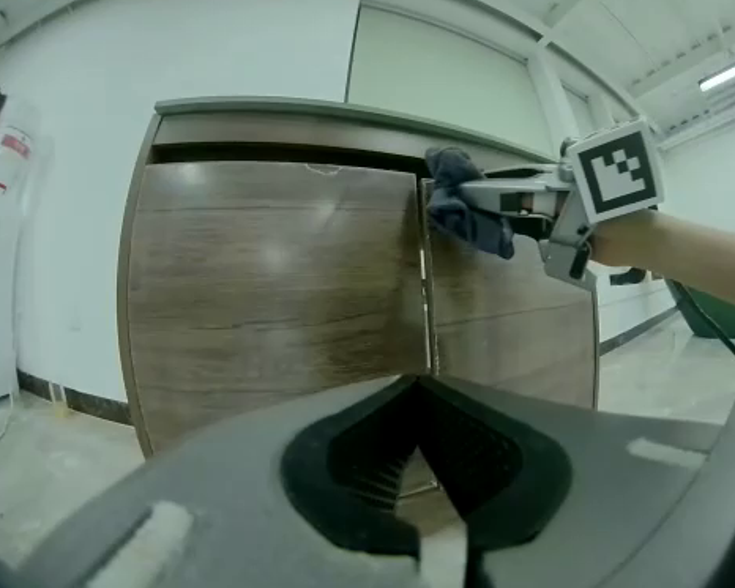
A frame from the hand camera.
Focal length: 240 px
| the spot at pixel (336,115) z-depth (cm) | 26.2 |
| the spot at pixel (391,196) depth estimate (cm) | 28.0 |
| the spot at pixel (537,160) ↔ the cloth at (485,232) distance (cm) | 26.8 |
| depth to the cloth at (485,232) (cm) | 22.8 |
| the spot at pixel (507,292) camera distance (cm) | 30.8 |
